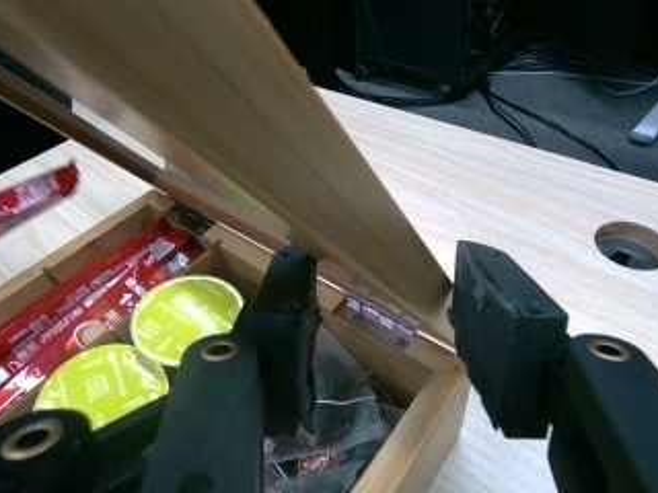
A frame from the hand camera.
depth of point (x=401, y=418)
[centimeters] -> 16.8
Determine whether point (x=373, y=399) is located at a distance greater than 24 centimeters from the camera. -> nope
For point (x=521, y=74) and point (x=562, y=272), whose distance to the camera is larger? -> point (x=521, y=74)
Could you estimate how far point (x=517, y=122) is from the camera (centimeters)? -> 160.7
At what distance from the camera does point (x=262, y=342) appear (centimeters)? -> 7.2
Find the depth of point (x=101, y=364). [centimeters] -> 20.4
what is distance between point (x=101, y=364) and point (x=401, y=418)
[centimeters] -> 13.5
